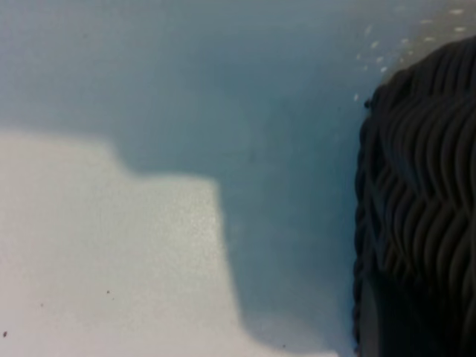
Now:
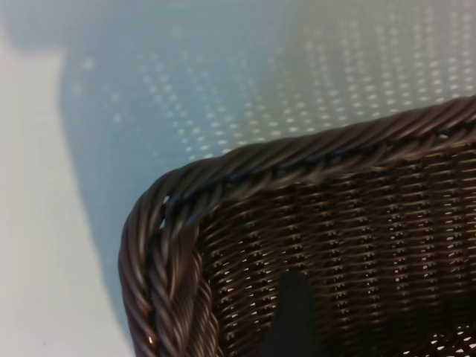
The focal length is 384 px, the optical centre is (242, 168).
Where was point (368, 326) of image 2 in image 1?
out of view
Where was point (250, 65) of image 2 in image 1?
out of view
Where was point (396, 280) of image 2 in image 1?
out of view
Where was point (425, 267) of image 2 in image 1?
out of view
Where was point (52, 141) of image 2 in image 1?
out of view
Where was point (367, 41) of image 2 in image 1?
out of view
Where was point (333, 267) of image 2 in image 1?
out of view
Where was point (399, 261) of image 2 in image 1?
out of view
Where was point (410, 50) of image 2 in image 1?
out of view
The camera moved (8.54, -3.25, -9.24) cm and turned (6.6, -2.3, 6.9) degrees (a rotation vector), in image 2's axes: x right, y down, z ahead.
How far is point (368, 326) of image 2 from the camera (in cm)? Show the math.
Match in image 1: out of view, so can't triangulate
Estimated depth ≈ 27.8 cm
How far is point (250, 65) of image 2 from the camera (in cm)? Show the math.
Match in image 1: out of view, so can't triangulate
Estimated depth ≈ 23.9 cm
